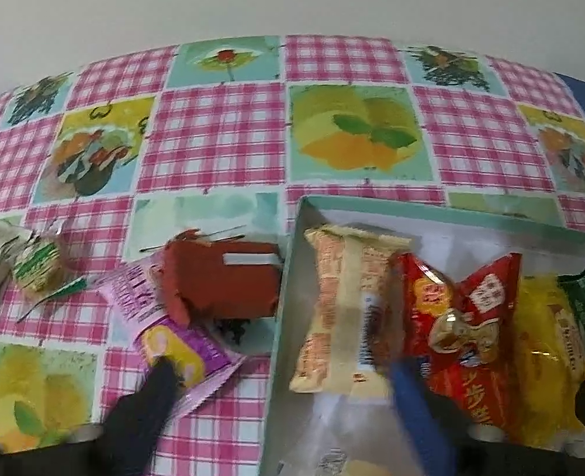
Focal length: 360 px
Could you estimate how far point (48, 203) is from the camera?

Roughly 27.6 centimeters from the viewpoint.

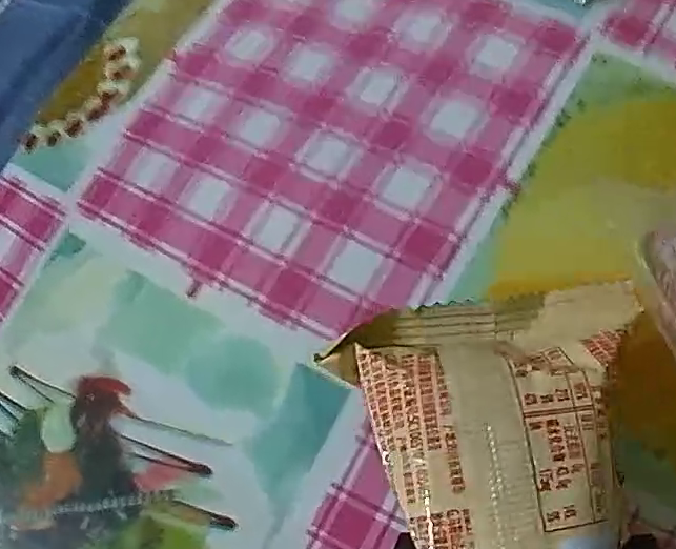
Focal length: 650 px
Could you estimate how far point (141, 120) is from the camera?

Roughly 21.1 centimeters from the viewpoint.

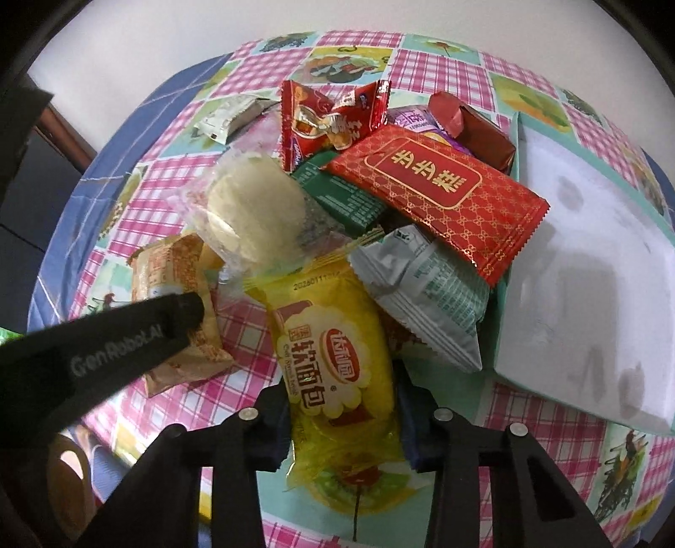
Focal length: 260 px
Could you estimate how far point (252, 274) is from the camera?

Roughly 12.1 centimeters from the viewpoint.

